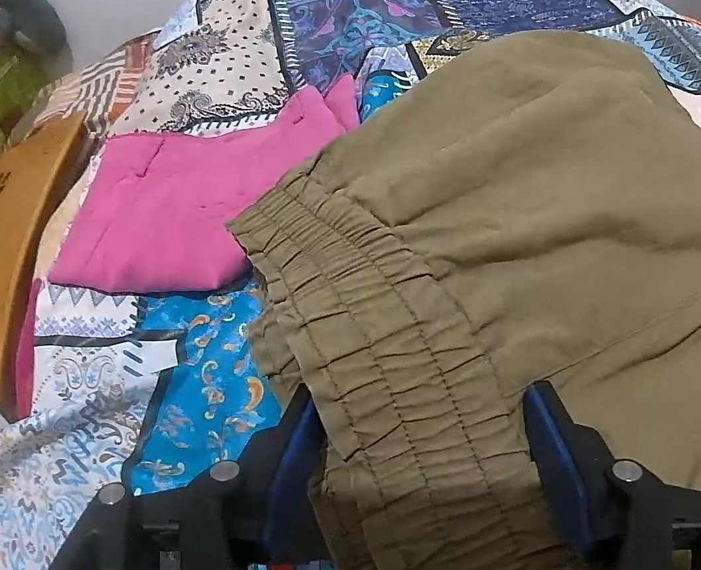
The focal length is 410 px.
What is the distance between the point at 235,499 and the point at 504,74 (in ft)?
0.751

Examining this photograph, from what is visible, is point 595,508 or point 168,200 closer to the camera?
point 595,508

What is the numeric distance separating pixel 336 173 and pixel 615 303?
0.131 meters

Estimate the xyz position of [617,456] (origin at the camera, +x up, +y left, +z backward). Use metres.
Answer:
(-0.048, -0.071, -0.087)

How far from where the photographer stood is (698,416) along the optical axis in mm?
87

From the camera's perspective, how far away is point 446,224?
5.66 inches

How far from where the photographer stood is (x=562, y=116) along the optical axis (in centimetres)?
15.3

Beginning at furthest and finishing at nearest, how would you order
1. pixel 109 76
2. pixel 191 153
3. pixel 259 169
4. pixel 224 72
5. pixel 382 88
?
pixel 109 76, pixel 224 72, pixel 191 153, pixel 259 169, pixel 382 88

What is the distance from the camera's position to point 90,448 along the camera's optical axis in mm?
183

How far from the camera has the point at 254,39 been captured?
16.49 inches

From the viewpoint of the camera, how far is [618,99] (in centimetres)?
15.0

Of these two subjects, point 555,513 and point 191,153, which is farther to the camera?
point 191,153

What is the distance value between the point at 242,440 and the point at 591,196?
0.167 meters

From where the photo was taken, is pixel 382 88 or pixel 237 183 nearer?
pixel 382 88

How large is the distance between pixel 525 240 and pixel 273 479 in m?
0.108

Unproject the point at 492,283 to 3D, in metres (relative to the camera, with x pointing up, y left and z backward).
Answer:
(0.001, -0.045, -0.125)

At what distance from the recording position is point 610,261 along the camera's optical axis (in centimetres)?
12.0

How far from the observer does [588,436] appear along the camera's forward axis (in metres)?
0.077

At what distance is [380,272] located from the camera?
5.38 inches

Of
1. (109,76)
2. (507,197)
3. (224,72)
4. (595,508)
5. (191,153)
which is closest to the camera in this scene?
(595,508)

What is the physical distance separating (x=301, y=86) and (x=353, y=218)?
28.4 centimetres

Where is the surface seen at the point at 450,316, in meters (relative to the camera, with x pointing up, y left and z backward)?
(-0.009, -0.030, -0.120)

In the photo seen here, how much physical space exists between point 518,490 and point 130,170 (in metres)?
0.360
